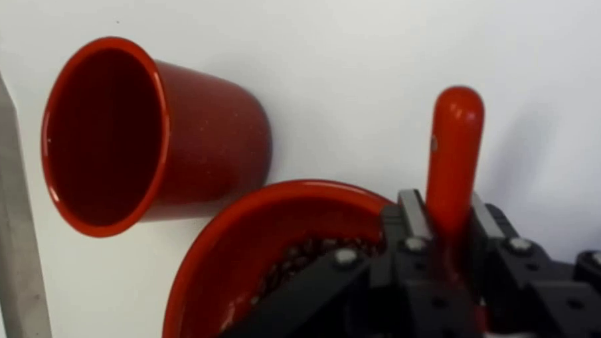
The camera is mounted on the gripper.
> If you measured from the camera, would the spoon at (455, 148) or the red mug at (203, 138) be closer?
The spoon.
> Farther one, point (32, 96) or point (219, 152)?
Point (32, 96).
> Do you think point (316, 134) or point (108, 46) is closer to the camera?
Point (108, 46).
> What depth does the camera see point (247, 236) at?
22.6 centimetres.
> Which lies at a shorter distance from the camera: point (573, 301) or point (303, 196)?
Point (573, 301).
